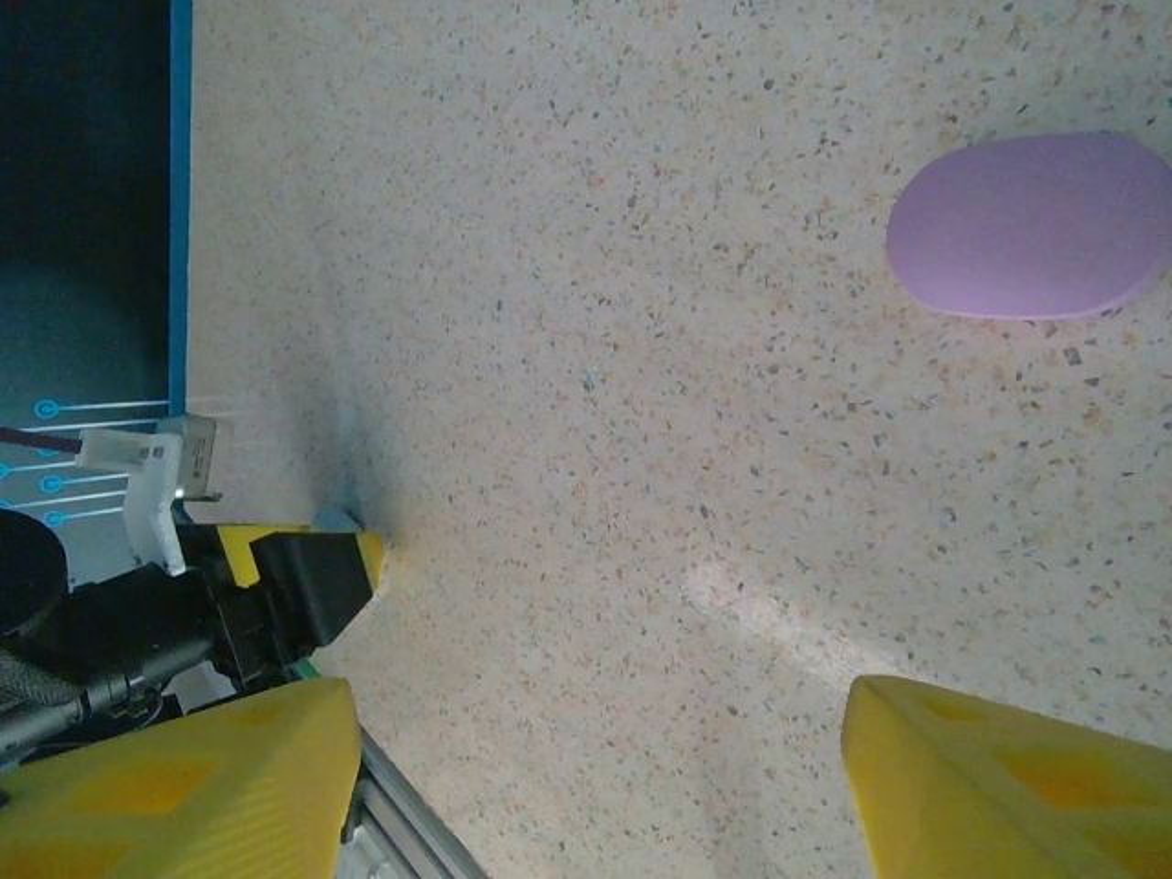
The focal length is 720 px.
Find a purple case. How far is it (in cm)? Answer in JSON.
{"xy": [1033, 226], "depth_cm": 16.0}
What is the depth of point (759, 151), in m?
0.23
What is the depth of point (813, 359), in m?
0.23
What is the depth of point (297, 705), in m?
0.08
